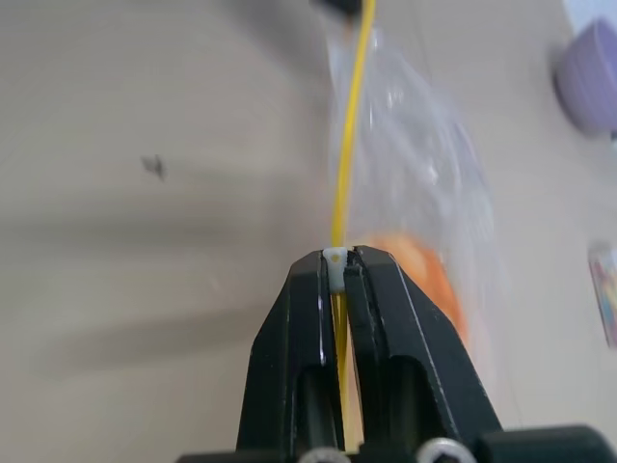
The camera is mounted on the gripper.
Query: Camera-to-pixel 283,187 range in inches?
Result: 6.9
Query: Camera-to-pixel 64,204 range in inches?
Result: 4.8
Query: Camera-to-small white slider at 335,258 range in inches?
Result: 3.5
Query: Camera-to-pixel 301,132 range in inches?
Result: 7.5
